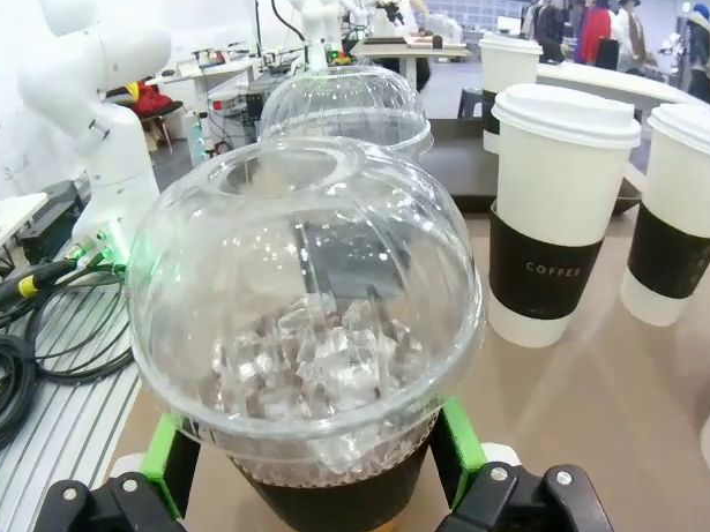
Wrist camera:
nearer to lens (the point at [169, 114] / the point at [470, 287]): point at [470, 287]
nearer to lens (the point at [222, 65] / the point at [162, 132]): point at [222, 65]
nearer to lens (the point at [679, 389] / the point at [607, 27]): point at [679, 389]
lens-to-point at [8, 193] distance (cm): 214
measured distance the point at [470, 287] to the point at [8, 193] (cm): 320
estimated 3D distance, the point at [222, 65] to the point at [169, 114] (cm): 172
